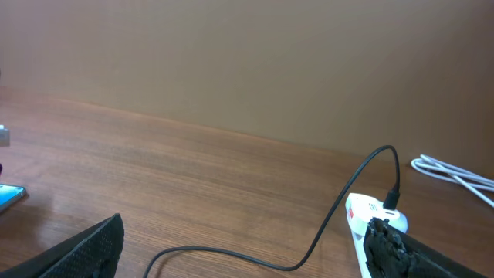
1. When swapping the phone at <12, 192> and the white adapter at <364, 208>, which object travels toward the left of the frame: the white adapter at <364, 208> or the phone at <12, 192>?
the white adapter
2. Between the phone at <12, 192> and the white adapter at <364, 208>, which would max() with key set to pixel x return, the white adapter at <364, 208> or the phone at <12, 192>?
the white adapter
